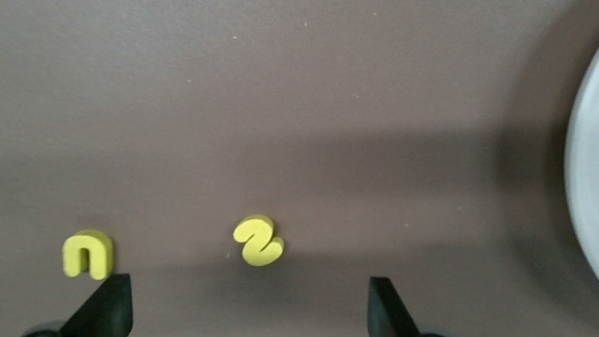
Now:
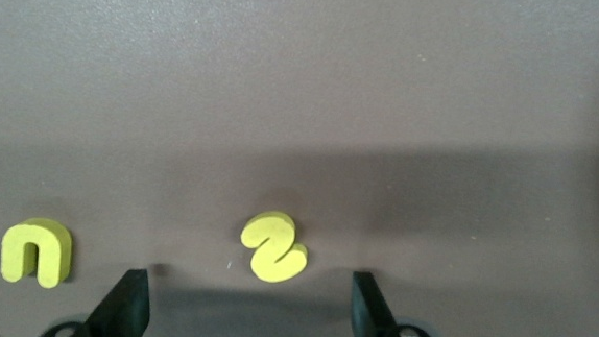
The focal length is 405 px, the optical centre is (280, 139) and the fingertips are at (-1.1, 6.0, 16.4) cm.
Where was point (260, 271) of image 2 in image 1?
[249, 258]
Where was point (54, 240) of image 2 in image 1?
[100, 245]
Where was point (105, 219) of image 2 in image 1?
[136, 227]
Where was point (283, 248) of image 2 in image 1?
[264, 241]
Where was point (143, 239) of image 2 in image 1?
[165, 239]
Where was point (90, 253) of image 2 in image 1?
[127, 252]
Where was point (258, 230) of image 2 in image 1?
[245, 229]
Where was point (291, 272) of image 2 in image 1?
[272, 258]
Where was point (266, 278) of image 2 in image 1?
[254, 263]
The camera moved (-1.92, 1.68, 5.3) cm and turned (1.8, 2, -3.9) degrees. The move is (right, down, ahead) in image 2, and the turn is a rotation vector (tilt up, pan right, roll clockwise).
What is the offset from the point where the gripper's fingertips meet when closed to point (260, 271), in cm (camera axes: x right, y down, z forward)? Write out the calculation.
In image 1: (249, 258)
Lens distortion: small
Without the rotation = (249, 258) rotated by (-1.8, -2, 3.9) degrees = (226, 269)
Disparity in x = 226 - 260 = -34 px
Pixels from centre = 226 - 280 = -54 px
Depth = (focal length × move right - pixels from centre × move ahead) / disparity = (405 × (-1.92) - (-54) × 5.3) / (-34) = (-777.6 - (-286.2)) / (-34) = -491.4 / (-34) = 14.5 cm
Right of the camera = (x - centre x) × depth / focal length = (260 - 280) × 14.5 / 405 = -0.7 cm
Down from the camera = (y - centre y) × depth / focal length = (271 - 139) × 14.5 / 405 = 4.7 cm
Offset = (right, down, depth) - fingertips = (-0.7, 4.7, 14.5) - (-1.1, 6.0, 16.4) = (0.4, -1.3, -1.9) cm
Is that point where the fingertips would close? maybe
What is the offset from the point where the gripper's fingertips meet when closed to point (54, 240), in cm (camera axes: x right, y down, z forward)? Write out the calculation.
In image 1: (100, 245)
Lens distortion: small
Without the rotation = (100, 245) rotated by (-1.8, -2, 3.9) degrees = (74, 247)
Disparity in x = 74 - 54 = 20 px
Pixels from centre = 74 - 280 = -206 px
Depth = (focal length × move right - pixels from centre × move ahead) / disparity = (405 × (-1.92) - (-206) × 5.3) / 20 = (-777.6 - (-1091.8)) / 20 = 314.2 / 20 = 15.7 cm
Right of the camera = (x - centre x) × depth / focal length = (54 - 280) × 15.7 / 405 = -8.8 cm
Down from the camera = (y - centre y) × depth / focal length = (240 - 139) × 15.7 / 405 = 3.9 cm
Offset = (right, down, depth) - fingertips = (-8.8, 3.9, 15.7) - (-1.1, 6.0, 16.4) = (-7.7, -2.1, -0.7) cm
Is that point where the fingertips would close? no
